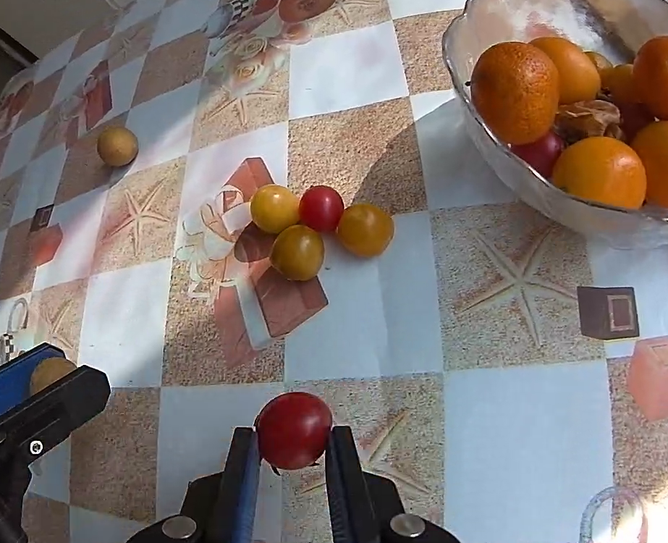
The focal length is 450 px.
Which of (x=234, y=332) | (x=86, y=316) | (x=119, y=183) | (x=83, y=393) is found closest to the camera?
(x=83, y=393)

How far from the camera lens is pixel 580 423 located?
133 mm

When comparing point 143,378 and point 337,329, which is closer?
point 337,329

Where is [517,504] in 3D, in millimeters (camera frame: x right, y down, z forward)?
(66, 77, 129)

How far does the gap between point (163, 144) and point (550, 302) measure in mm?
229

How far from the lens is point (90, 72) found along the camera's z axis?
1.111 feet

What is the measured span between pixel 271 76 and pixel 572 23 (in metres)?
0.167

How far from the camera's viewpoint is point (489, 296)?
0.526ft

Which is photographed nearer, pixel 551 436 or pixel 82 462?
pixel 551 436

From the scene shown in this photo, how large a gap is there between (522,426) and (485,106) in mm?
109

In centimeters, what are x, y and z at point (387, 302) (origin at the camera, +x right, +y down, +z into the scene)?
(2.1, 1.2, 17.2)

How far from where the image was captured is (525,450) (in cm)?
13.6

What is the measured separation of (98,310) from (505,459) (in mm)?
214

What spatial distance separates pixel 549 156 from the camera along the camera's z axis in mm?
150

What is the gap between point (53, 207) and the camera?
278 mm

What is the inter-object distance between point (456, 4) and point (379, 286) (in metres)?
0.181

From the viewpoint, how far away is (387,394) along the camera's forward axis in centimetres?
15.9

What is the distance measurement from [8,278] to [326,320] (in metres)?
0.259

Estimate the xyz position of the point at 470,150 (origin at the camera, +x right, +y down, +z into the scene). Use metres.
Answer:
(0.060, -0.054, 0.185)

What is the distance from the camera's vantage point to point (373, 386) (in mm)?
162

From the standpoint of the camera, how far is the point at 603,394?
0.134m

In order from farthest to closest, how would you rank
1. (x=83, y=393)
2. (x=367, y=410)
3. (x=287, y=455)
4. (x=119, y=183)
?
(x=119, y=183) > (x=367, y=410) > (x=83, y=393) > (x=287, y=455)

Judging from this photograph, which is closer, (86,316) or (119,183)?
(86,316)
